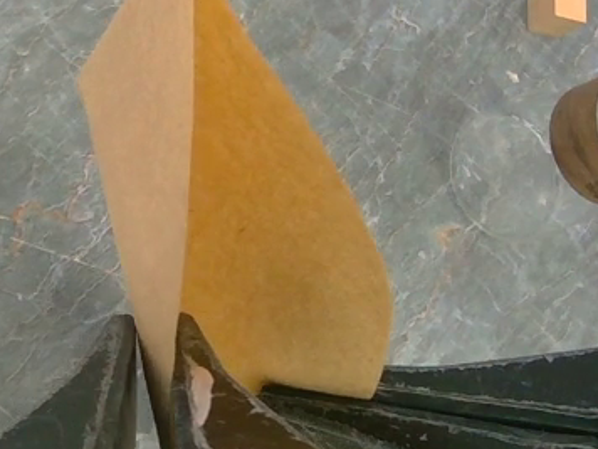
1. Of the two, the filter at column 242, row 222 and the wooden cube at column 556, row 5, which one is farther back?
The wooden cube.
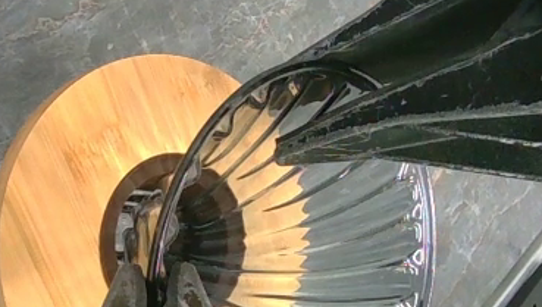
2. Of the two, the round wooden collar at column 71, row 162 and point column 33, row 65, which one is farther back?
Point column 33, row 65.
